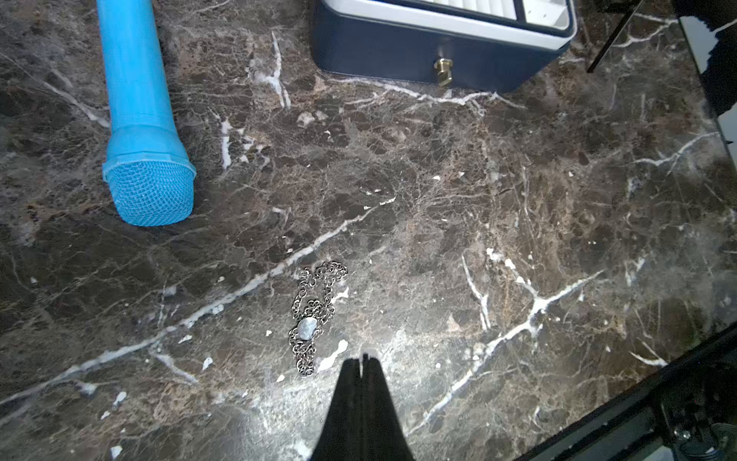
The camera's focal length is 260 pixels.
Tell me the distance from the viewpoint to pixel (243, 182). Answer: Approx. 0.214 m.
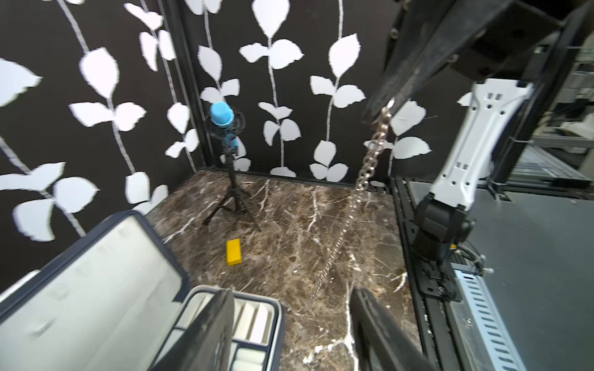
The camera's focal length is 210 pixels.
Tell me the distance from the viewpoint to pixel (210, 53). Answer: Approx. 0.700 m.
